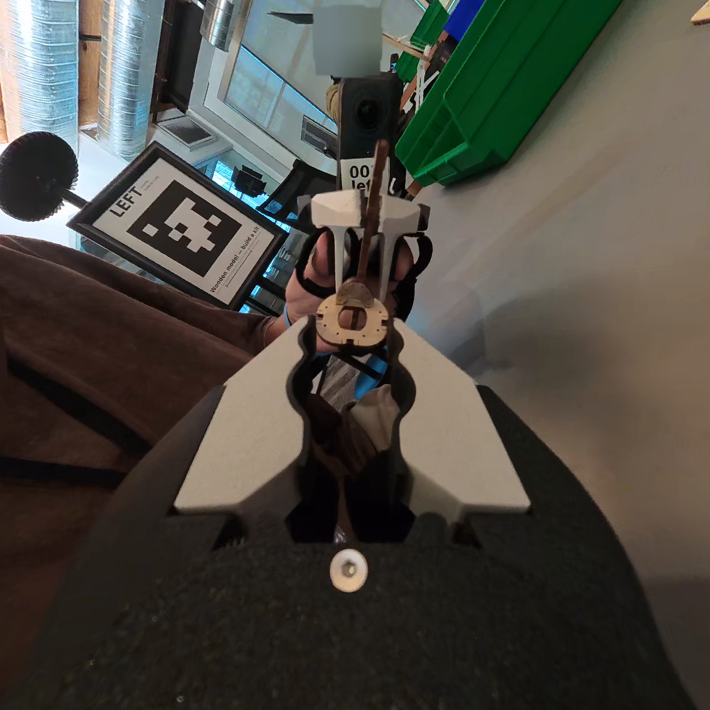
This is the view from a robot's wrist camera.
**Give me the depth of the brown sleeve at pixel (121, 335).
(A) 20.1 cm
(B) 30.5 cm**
B

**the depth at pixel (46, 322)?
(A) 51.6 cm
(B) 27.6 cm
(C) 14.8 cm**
B

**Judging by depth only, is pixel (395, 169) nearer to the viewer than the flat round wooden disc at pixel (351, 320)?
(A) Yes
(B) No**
B

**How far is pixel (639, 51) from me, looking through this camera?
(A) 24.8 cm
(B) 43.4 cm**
A

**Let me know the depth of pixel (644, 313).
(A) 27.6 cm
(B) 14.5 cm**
B

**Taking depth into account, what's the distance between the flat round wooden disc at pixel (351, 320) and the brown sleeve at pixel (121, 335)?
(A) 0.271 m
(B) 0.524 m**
A

